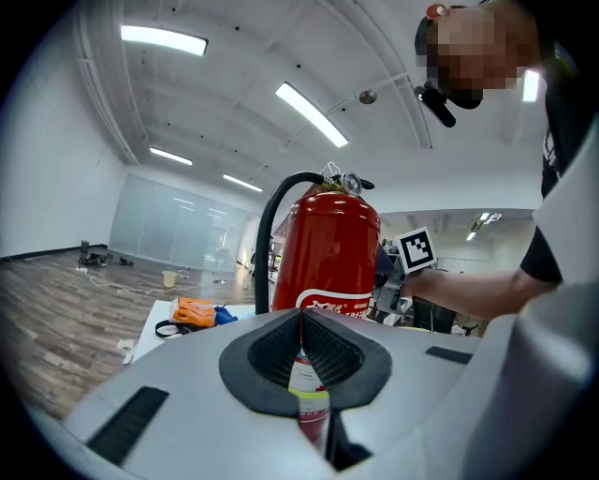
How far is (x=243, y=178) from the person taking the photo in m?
4.842

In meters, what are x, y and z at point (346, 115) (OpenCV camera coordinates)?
(0.847, -2.267, 2.037)

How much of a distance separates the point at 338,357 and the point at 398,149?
3.564 meters

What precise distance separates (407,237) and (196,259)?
5038mm

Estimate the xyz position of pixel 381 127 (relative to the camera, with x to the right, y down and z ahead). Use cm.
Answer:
(152.7, -210.7, 204.7)

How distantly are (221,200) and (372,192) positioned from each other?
15.323 feet

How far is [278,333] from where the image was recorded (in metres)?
0.078

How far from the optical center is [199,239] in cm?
396.4

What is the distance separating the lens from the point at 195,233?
387.7cm

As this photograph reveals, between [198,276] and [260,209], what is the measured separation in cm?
337.8

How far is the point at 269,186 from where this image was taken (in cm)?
512.6

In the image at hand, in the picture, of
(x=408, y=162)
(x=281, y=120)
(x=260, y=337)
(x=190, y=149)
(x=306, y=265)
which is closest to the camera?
(x=260, y=337)

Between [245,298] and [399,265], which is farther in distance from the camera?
[245,298]

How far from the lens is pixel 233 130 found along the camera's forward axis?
2817 millimetres

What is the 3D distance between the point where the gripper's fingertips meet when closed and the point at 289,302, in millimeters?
39

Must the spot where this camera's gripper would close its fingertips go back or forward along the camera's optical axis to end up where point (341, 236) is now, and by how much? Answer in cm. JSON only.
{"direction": "forward", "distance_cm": 3.0}

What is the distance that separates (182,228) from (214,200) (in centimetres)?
142.1

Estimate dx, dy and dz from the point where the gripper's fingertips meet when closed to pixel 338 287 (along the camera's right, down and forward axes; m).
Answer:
(0.029, -0.007, 0.021)

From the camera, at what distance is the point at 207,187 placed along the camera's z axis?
164.39 inches

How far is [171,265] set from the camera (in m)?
3.264

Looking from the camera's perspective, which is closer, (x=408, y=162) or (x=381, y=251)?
(x=381, y=251)

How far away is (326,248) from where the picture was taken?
140 mm

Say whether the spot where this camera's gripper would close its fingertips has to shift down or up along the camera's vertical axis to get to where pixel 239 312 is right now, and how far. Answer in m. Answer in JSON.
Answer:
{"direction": "down", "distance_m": 0.304}

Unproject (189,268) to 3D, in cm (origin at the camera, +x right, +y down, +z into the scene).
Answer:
(-338.3, 89.0, 363.0)

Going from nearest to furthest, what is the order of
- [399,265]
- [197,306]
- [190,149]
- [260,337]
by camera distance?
[260,337]
[399,265]
[197,306]
[190,149]

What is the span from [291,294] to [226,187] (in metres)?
5.627

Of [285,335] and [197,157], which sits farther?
[197,157]
